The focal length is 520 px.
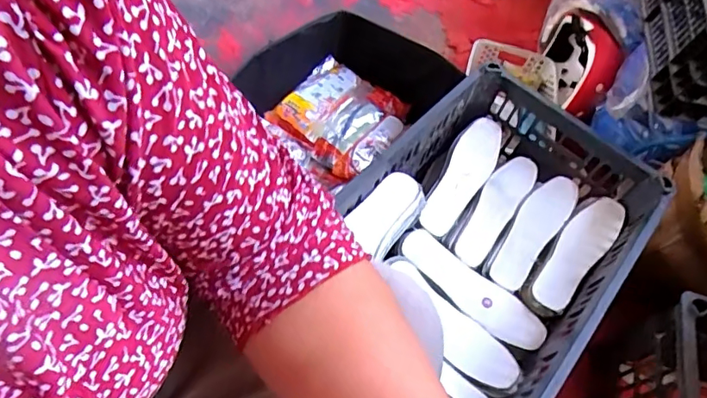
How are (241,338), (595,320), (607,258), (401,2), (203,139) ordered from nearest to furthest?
(203,139) < (241,338) < (595,320) < (607,258) < (401,2)

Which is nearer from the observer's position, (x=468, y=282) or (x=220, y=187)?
(x=220, y=187)

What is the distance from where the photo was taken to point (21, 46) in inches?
7.02

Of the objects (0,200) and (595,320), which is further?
(595,320)

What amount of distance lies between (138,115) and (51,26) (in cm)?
4.5

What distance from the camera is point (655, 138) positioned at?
3.014 ft

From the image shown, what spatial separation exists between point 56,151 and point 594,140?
0.78 m

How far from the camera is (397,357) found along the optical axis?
30.9 cm

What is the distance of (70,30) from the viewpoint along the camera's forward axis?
184 millimetres

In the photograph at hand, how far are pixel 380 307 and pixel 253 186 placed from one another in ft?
0.37

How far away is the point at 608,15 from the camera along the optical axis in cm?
105.5

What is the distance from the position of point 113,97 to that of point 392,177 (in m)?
0.58

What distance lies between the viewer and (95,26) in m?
0.19

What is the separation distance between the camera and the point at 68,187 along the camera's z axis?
211 mm

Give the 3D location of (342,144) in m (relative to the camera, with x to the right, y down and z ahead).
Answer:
(-0.021, -0.107, 1.014)

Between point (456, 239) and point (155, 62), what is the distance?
63.6cm

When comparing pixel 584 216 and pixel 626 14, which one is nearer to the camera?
pixel 584 216

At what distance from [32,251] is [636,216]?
0.81 metres

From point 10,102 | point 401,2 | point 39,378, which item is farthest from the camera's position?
point 401,2

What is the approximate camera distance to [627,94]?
0.93m

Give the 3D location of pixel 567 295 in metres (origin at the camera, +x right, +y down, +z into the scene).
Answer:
(0.307, 0.138, 0.740)

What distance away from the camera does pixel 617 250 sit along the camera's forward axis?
754 millimetres

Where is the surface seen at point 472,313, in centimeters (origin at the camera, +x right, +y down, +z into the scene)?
(17.0, 16.4, 74.2)
